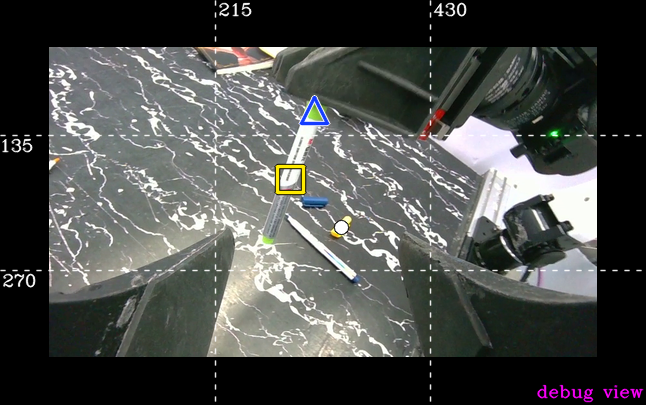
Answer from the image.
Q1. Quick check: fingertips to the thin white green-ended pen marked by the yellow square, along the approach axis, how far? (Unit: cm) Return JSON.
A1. {"estimate_cm": 4.1}

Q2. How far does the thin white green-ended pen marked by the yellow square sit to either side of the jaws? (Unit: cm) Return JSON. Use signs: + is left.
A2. {"left_cm": 1.5}

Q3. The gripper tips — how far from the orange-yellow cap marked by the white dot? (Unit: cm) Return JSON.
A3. {"estimate_cm": 26.6}

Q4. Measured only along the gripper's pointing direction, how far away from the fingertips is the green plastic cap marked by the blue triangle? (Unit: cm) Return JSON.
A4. {"estimate_cm": 4.9}

